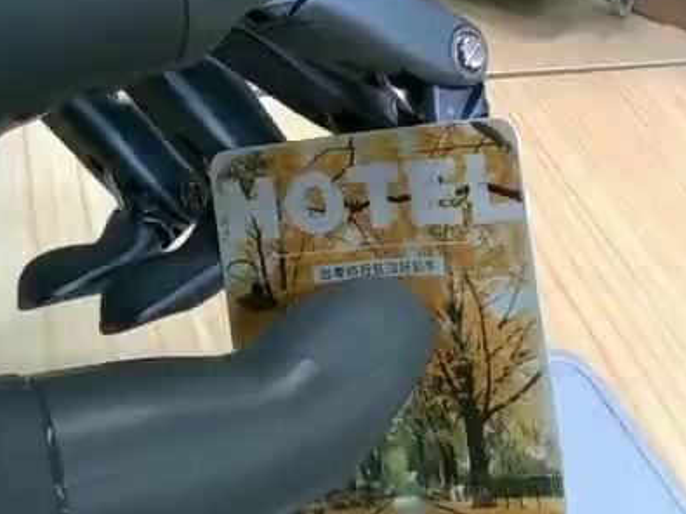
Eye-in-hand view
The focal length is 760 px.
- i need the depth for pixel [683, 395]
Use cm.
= 21.8
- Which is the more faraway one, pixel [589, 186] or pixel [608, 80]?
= pixel [608, 80]
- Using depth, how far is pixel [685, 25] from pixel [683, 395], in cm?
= 26.1
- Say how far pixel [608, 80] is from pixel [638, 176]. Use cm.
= 7.3
